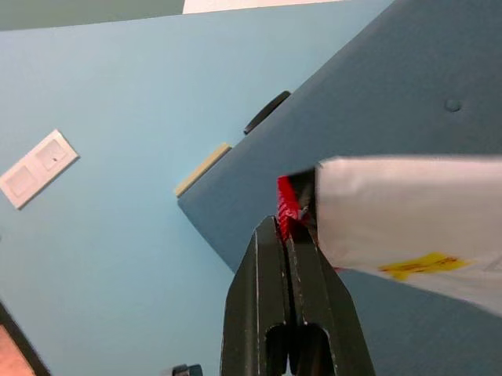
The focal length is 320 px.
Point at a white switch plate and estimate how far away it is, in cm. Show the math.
Pixel: (39, 164)
Endpoints: (5, 196), (67, 143)
Apparent size = sqrt((67 - 5)^2 + (196 - 143)^2) = 82 px
Real size: about 17.2 cm
Distance from the camera = focal length * real size / apparent size = 320 * 17.2 / 82 = 67.1 cm
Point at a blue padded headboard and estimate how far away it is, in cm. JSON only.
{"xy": [408, 94], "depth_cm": 56.0}
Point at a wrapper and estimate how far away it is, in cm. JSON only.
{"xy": [408, 223], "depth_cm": 9.9}
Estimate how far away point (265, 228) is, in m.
0.091
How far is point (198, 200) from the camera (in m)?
0.553
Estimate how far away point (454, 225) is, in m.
0.099
